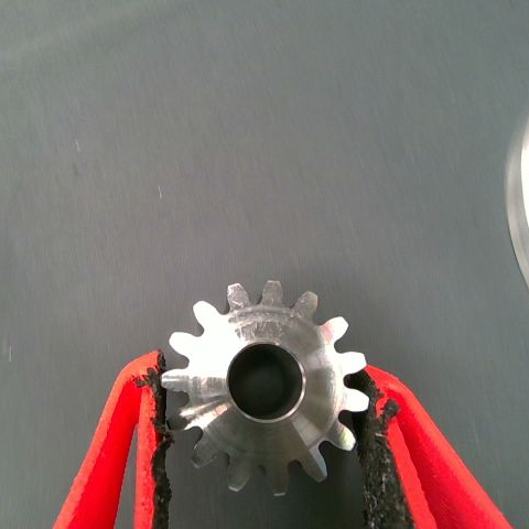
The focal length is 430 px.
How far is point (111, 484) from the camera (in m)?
0.07
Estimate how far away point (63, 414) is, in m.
0.11
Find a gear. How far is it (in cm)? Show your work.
Pixel: (266, 371)
Endpoints: (258, 304), (274, 493)
Apparent size = sqrt((274 - 258)^2 + (493 - 304)^2) = 190 px
Real size ≈ 3.6 cm
Depth = focal length * real size / apparent size = 430 * 3.6 / 190 = 8.1 cm
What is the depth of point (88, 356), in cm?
11.0
